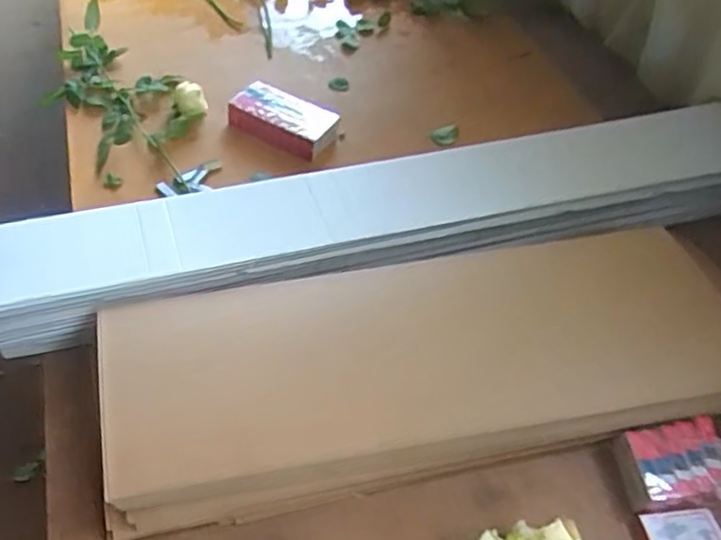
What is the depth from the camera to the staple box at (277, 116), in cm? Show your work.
Edge pixels: (231, 98), (333, 141)
Actual span across the line of sight ≈ 16.2 cm
Span in pixels = √((333 - 231)² + (141 - 98)²) = 111 px
Focal length ≈ 650 px
Distance from the camera = focal length · actual span / span in pixels = 650 · 16.2 / 111 = 94.9 cm
